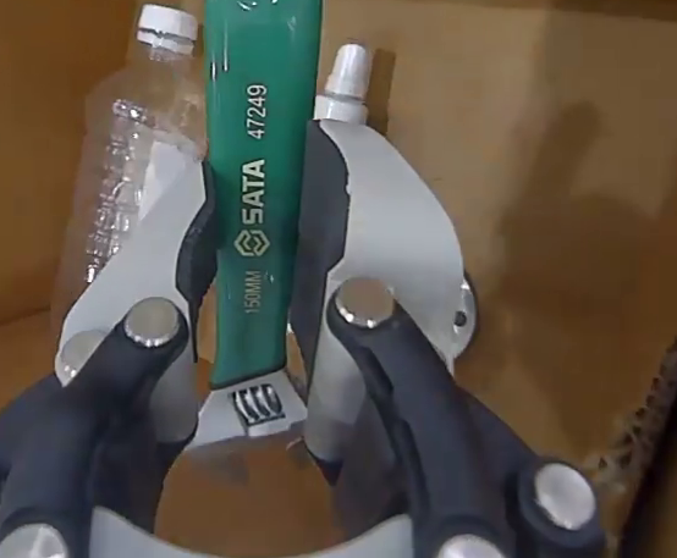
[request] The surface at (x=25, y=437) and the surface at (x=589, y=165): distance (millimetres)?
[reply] 225 mm
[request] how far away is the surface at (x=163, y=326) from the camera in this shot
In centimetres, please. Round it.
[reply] 8 cm
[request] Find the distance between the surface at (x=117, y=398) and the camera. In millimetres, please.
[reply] 77 mm
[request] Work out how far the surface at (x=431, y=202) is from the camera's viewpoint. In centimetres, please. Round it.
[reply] 10 cm
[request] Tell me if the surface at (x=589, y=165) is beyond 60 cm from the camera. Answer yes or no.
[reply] No
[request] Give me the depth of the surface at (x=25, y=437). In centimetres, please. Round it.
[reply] 7 cm
